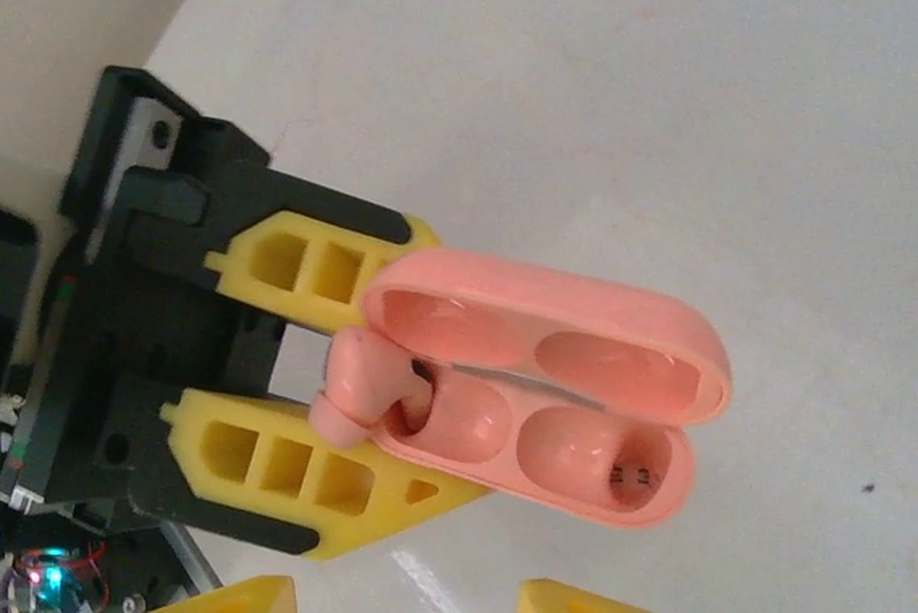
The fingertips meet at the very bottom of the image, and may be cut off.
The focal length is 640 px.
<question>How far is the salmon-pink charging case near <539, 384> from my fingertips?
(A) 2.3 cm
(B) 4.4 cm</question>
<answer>(B)</answer>
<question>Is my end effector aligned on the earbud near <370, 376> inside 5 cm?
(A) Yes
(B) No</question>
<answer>(A)</answer>
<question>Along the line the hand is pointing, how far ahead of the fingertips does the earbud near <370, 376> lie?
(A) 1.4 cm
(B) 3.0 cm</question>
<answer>(B)</answer>
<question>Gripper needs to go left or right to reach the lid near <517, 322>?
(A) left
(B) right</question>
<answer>(B)</answer>
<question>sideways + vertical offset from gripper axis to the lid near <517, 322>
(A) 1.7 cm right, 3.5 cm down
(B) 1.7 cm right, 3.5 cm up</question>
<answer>(B)</answer>
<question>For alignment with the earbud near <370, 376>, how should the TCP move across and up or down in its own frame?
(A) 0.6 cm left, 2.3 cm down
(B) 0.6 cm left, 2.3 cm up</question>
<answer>(B)</answer>
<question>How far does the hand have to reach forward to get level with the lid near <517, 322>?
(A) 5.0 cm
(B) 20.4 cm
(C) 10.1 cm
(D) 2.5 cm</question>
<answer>(D)</answer>
